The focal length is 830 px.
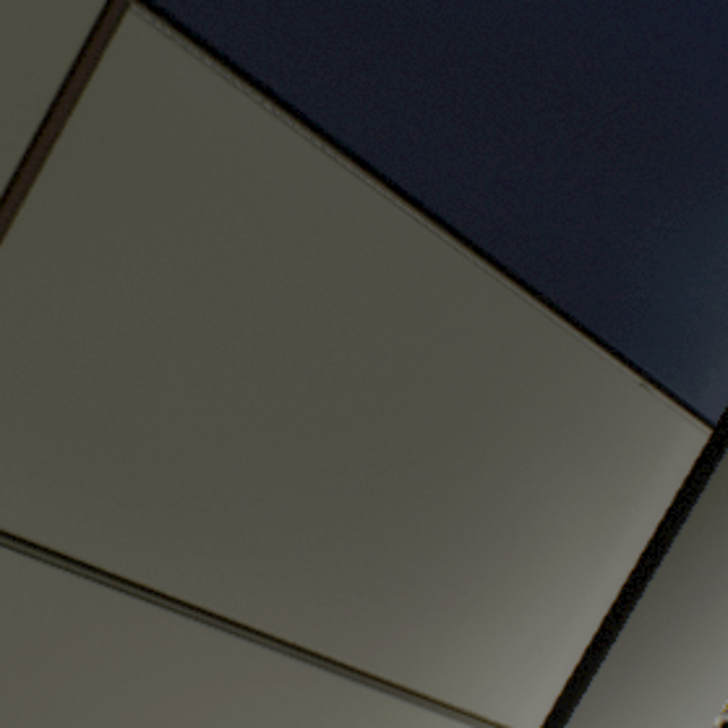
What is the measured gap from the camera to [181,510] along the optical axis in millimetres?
861

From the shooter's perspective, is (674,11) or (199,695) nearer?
(199,695)

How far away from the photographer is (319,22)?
0.84 meters

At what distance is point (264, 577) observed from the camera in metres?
0.92

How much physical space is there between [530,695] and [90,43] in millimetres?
968

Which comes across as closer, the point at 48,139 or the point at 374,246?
the point at 48,139

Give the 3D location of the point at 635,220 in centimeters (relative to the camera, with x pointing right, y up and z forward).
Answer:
(32, 17, 107)

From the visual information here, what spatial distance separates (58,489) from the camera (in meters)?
0.80

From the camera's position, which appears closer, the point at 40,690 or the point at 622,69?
the point at 40,690

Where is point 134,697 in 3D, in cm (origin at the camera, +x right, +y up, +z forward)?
(-26, -37, 87)

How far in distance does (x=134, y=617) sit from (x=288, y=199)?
0.47 metres

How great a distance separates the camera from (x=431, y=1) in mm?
890

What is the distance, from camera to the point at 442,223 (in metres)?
0.94

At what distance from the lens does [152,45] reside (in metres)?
0.77

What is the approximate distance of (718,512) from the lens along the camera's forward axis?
1.20 m

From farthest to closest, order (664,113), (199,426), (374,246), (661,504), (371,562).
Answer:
(661,504)
(664,113)
(371,562)
(374,246)
(199,426)

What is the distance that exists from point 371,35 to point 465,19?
0.36 feet

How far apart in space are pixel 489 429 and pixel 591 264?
0.23 metres

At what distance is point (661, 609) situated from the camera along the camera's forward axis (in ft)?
3.89

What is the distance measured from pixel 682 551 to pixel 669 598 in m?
0.07

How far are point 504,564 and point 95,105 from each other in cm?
73

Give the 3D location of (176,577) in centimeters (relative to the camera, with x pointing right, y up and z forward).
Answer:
(-21, -23, 87)

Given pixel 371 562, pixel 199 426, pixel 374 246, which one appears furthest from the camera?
pixel 371 562
